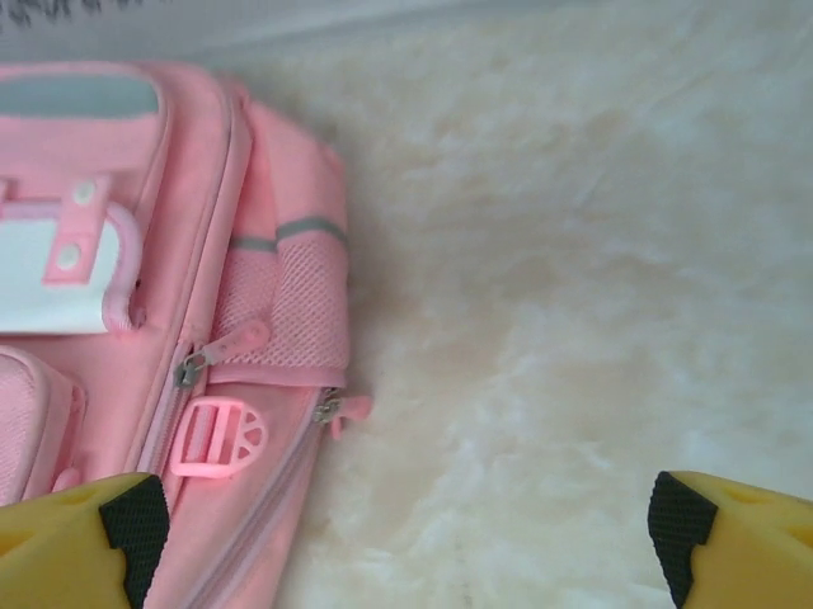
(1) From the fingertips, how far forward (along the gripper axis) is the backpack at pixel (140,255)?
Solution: 15.2 centimeters
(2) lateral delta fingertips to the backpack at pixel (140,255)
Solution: Left 12.4 centimeters
